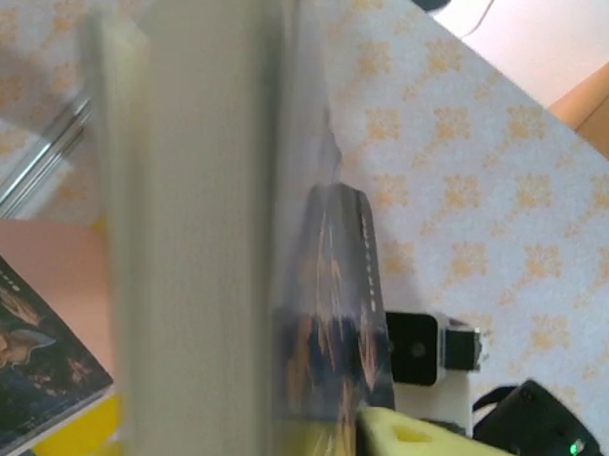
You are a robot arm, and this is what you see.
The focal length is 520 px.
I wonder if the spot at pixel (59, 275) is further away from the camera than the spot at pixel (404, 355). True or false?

True.

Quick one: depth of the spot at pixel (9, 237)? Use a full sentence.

From where the picture was taken, the spot at pixel (9, 237) is about 455 millimetres away.

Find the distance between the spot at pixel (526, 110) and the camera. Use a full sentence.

The spot at pixel (526, 110) sits 719 millimetres from the camera.

